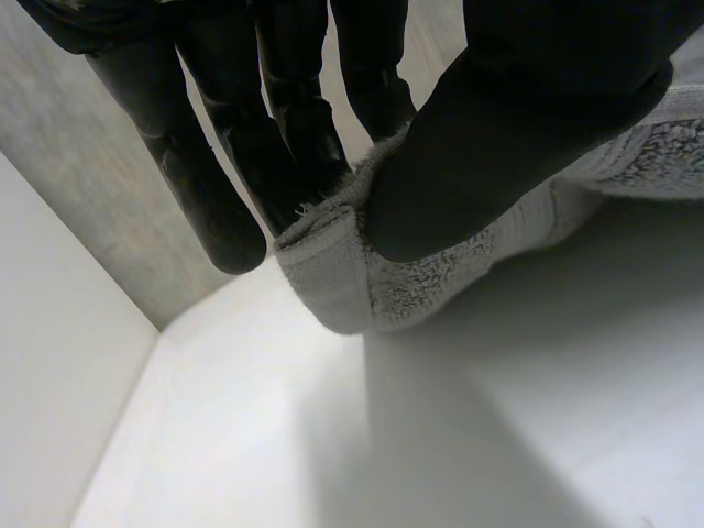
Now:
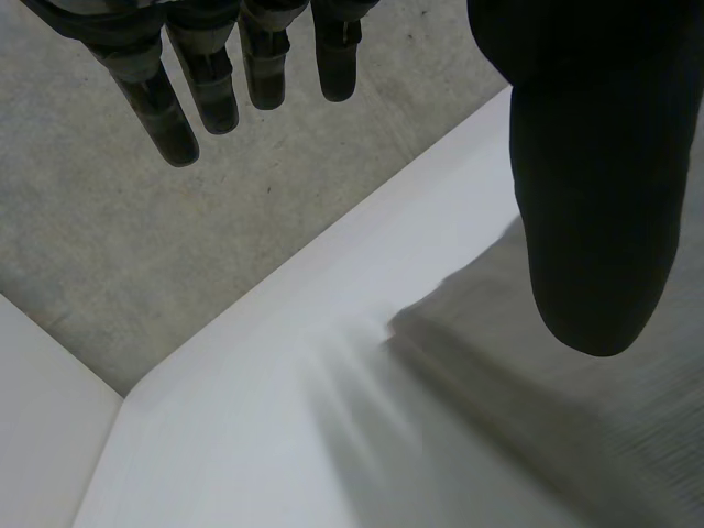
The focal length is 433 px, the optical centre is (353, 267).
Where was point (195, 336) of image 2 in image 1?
[233, 281]
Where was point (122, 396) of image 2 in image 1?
[159, 330]
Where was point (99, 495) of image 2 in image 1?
[138, 411]
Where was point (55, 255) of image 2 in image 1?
[110, 186]
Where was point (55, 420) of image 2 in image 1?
[100, 340]
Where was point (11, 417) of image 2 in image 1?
[64, 329]
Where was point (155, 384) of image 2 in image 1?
[193, 321]
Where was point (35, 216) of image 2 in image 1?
[96, 145]
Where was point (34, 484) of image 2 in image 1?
[82, 391]
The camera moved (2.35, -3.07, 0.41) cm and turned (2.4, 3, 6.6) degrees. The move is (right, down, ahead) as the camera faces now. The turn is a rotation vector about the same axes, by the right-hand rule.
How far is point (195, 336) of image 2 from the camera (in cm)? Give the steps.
Match in image 1: (233, 281)
Lens distortion: small
Without the rotation = (233, 281) rotated by (-2.4, -3, -6.6) degrees = (211, 315)
Parallax in y = 315 - 336 = -21 px
Pixels from centre = 315 - 267 = 48 px
Depth = (focal length · move down - pixels from centre · move ahead) / parallax = (433 · (-3.07) - 48 · 0.41) / (-21) = (-1329.31 - 19.68) / (-21) = -1348.99 / (-21) = 64.2 cm
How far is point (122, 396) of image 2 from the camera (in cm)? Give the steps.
Match in image 1: (159, 330)
Lens distortion: small
Without the rotation = (159, 330) rotated by (-2.4, -3, -6.6) degrees = (139, 374)
Parallax in y = 374 - 396 = -22 px
Pixels from centre = 374 - 267 = 107 px
Depth = (focal length · move down - pixels from centre · move ahead) / parallax = (433 · (-3.07) - 107 · 0.41) / (-22) = (-1329.31 - 43.87) / (-22) = -1373.18 / (-22) = 62.4 cm
